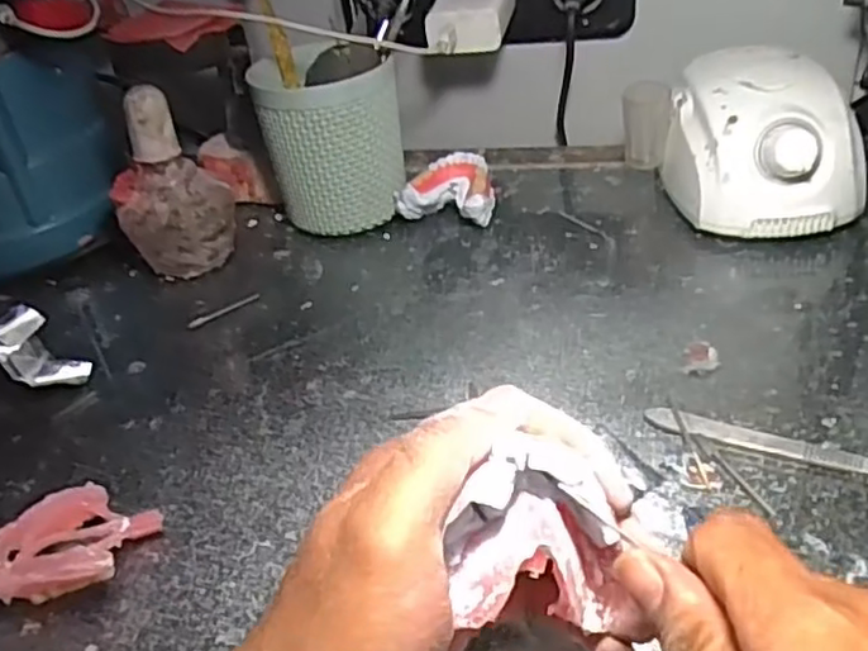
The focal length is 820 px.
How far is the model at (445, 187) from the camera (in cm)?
57.7
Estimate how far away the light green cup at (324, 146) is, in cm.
56.9
